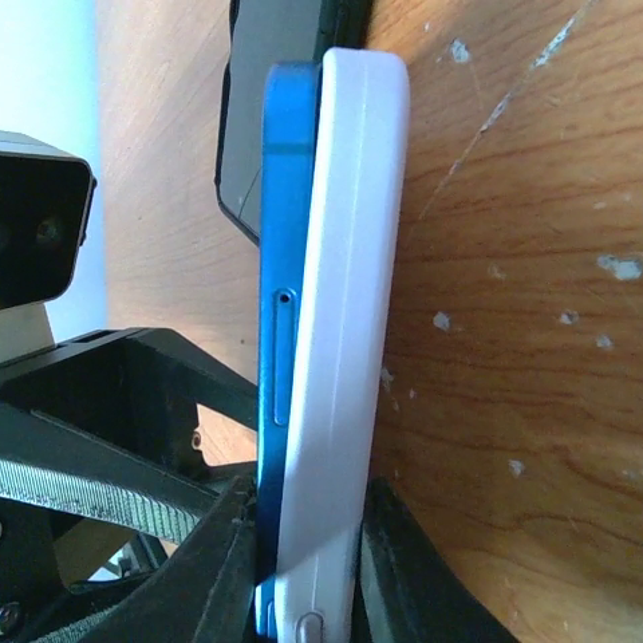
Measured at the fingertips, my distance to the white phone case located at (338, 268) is 4.5 centimetres.
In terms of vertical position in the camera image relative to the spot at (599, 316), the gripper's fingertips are further down.
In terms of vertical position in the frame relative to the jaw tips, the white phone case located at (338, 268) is further up.
